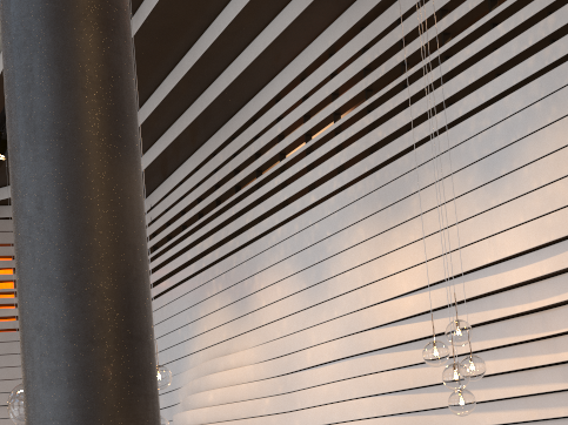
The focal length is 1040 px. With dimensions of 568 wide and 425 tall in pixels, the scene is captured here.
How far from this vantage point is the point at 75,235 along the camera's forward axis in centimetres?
297

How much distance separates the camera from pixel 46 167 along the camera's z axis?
302cm

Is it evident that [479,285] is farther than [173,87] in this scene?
No

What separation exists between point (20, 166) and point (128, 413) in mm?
769

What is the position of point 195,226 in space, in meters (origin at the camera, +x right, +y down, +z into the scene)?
(-1.01, 0.17, 12.25)

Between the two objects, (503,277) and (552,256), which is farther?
(503,277)

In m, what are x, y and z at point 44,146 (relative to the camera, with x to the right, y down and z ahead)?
(-0.66, -0.18, 3.04)

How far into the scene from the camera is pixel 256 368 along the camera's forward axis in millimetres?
10319

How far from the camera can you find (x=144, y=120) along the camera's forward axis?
11.9m

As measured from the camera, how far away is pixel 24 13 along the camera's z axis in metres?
3.14

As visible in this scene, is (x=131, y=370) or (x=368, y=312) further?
(x=368, y=312)

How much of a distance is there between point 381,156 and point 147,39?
10.0 feet

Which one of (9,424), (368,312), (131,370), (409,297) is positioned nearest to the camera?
(131,370)

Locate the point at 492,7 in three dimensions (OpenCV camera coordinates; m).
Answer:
(1.43, -1.39, 7.20)

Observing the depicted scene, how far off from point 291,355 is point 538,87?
13.5 feet

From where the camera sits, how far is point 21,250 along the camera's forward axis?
303 centimetres

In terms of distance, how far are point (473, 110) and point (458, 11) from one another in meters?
0.78

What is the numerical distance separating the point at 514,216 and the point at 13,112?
4.24 meters

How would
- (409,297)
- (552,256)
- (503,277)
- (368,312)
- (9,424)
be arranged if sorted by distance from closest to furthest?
(552,256) → (503,277) → (409,297) → (368,312) → (9,424)

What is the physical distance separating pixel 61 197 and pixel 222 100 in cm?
801

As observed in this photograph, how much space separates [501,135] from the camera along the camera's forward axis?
6.86 meters

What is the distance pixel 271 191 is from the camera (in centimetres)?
1034

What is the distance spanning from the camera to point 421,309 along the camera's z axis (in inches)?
304
